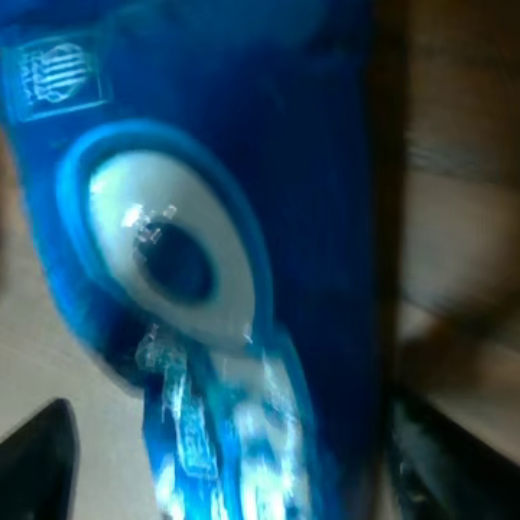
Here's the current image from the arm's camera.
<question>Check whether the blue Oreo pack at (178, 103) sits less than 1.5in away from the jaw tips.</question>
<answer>no</answer>
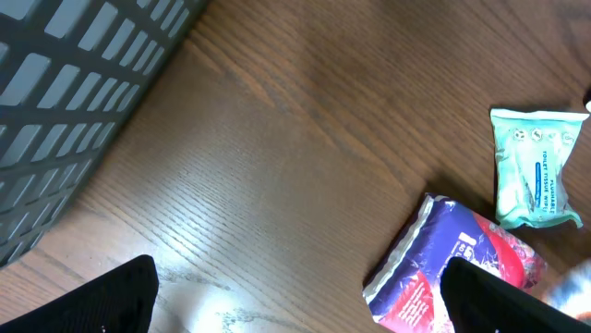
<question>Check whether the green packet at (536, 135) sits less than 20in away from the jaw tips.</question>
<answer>yes</answer>
